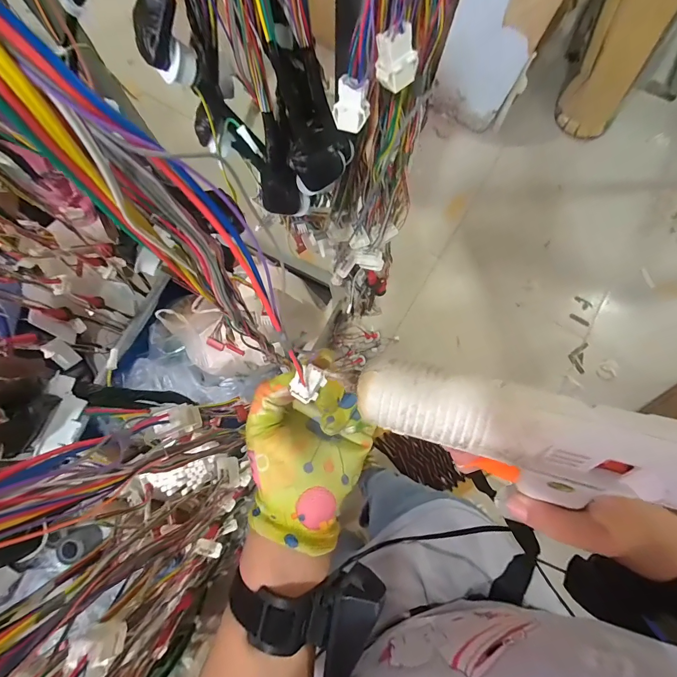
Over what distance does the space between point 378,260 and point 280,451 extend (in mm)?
379

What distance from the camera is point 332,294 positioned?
0.91m

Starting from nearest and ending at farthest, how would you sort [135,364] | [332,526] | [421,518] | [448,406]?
1. [448,406]
2. [332,526]
3. [421,518]
4. [135,364]

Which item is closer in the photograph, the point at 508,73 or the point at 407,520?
the point at 407,520

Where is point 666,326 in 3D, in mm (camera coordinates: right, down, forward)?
(1431, -54, 1487)

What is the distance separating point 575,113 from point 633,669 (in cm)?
172.1

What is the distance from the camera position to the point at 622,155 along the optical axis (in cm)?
132.9

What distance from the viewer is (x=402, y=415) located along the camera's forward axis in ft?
0.59

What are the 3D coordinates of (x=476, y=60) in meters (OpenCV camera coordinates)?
(0.463, -0.933, 1.141)

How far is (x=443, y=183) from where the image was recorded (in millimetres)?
1348

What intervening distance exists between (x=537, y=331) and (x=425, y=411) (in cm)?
128.2

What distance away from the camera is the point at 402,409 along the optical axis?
0.18 metres

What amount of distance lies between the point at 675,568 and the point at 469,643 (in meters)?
0.15

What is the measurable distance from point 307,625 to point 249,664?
4.1 cm

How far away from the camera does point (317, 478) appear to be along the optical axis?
239mm

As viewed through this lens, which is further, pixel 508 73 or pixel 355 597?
pixel 508 73

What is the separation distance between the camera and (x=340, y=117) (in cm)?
25.5

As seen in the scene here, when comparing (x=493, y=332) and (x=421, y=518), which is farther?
(x=493, y=332)

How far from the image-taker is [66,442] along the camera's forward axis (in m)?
0.23

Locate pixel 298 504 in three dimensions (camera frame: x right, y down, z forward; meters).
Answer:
(-0.028, 0.115, 0.236)

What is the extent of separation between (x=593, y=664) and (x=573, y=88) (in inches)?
66.16

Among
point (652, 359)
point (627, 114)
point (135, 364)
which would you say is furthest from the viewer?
point (652, 359)

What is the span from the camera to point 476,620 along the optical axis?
242 millimetres
